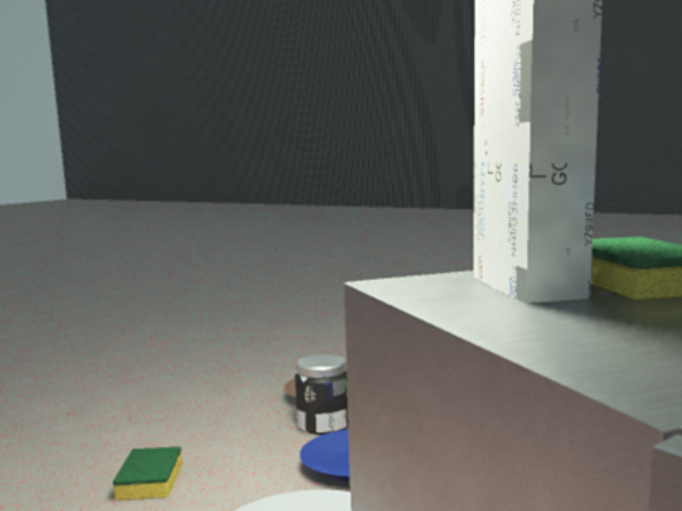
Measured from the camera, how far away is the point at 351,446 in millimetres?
526

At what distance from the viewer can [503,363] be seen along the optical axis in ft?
1.061

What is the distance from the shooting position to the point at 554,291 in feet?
1.419

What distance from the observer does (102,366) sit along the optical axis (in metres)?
1.384

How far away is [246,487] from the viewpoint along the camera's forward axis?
2.828ft

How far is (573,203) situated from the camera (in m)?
0.427

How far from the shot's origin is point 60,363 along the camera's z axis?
55.60 inches

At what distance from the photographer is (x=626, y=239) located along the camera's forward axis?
1.673ft

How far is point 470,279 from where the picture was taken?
517 mm
